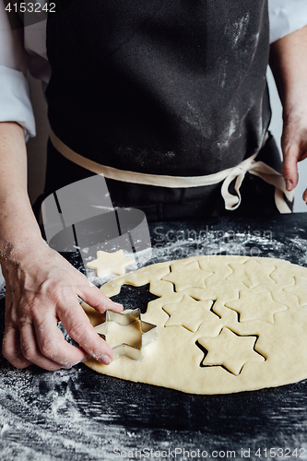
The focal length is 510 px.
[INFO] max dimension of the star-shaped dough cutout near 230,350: 76 millimeters
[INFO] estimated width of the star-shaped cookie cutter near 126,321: 63 millimeters
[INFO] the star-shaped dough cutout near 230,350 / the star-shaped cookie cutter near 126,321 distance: 128 millimeters
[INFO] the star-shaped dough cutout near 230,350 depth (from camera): 575 millimeters
